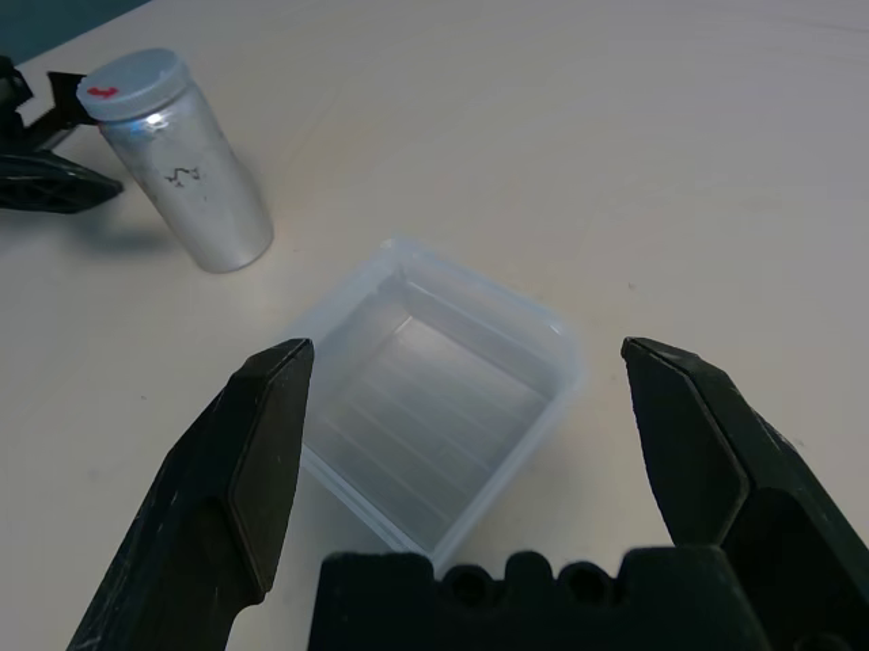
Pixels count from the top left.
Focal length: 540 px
### I'm about to grab the bottle at (155, 118). How wide is it, in cm? Answer in a sentence.
It measures about 5.0 centimetres.

